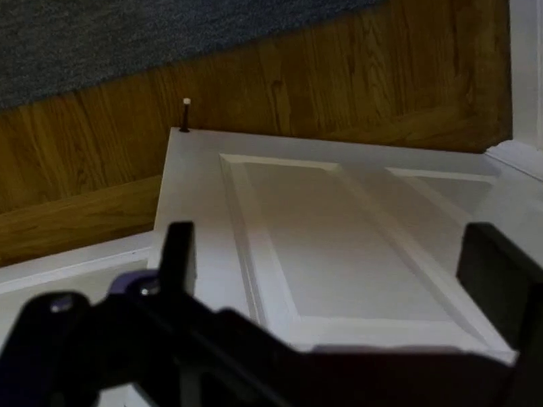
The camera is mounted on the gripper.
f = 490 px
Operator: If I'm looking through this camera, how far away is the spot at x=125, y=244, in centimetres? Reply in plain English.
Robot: From the lens, the spot at x=125, y=244 is about 122.6 centimetres away.
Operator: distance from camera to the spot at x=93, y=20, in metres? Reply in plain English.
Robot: The camera is separated from the spot at x=93, y=20 by 1.070 metres.
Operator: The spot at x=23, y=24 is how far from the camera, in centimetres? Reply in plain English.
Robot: The distance between the lens and the spot at x=23, y=24 is 104.6 centimetres.
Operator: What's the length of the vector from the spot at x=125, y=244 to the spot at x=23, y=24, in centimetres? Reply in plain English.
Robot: The spot at x=23, y=24 lies at a distance from the spot at x=125, y=244 of about 55.5 centimetres.
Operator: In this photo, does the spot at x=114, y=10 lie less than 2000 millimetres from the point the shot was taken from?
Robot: yes
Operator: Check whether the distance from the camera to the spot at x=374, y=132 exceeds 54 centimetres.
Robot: yes
